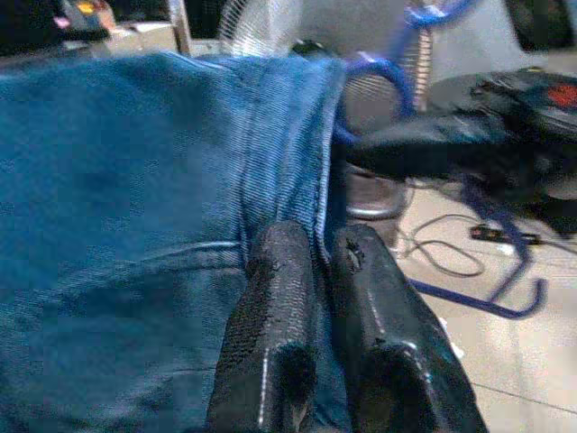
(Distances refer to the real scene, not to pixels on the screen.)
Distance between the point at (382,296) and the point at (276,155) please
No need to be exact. ~6 centimeters.
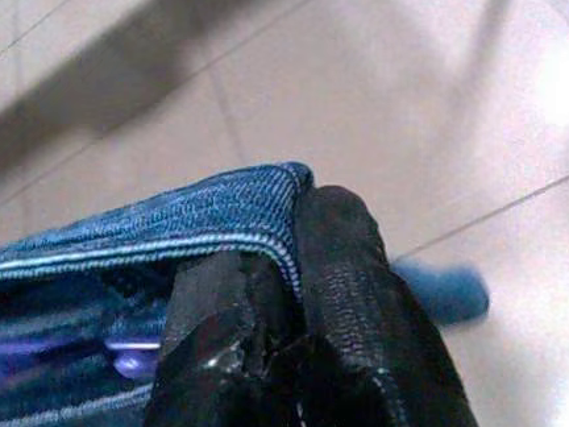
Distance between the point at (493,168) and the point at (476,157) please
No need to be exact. ~3 centimeters.
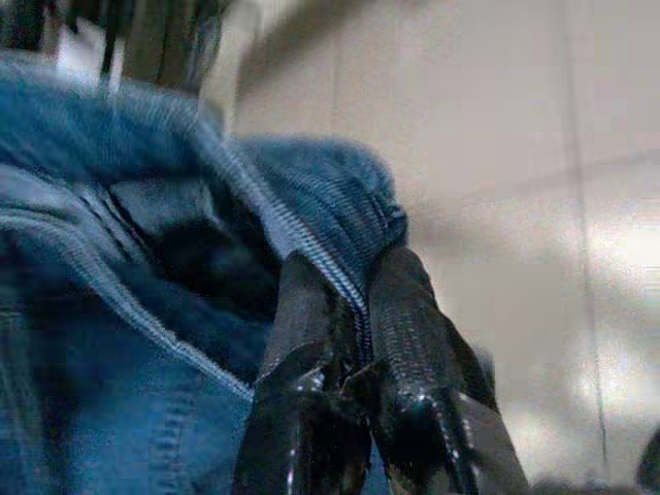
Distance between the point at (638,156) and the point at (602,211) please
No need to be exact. ~9 centimeters.
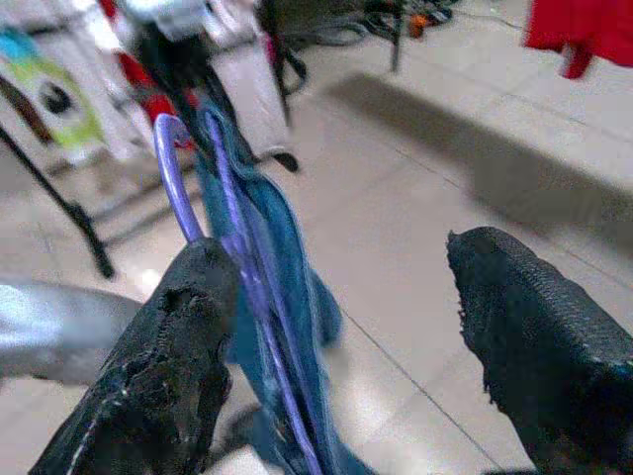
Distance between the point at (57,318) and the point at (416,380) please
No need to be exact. ~72 centimeters.
